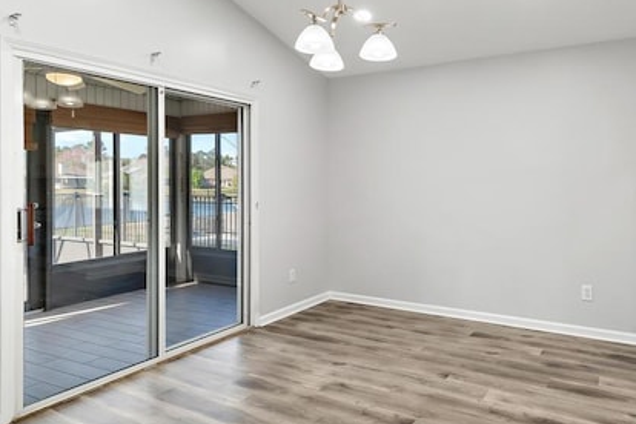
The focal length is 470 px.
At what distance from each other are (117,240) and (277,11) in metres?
2.30

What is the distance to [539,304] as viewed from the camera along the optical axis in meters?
4.13

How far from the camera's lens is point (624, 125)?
3644 millimetres

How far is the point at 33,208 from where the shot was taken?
3.04m

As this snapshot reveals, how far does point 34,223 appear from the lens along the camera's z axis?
306cm

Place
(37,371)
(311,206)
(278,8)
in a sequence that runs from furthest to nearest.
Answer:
(311,206) > (278,8) > (37,371)

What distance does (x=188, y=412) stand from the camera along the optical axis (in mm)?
2893

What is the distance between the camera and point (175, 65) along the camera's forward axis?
3714 millimetres

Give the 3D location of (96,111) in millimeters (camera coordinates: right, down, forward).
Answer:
(-1498, -692, 3373)

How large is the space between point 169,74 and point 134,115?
1.35ft

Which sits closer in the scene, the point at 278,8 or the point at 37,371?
the point at 37,371

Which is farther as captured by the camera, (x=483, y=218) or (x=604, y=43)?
(x=483, y=218)

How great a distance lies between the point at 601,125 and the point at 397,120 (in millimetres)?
1943

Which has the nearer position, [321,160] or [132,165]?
[132,165]

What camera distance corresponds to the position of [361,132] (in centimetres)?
515

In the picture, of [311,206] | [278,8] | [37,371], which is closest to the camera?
[37,371]

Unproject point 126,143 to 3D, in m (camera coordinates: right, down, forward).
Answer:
(-1.37, -0.50, 3.58)

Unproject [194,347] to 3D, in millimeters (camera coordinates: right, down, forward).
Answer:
(-979, 1095, 3971)

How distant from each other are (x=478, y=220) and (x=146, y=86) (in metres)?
3.10

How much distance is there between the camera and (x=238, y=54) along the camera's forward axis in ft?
13.9

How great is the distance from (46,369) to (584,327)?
411 cm

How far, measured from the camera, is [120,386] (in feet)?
10.8

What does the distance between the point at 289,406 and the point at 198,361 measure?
106 centimetres
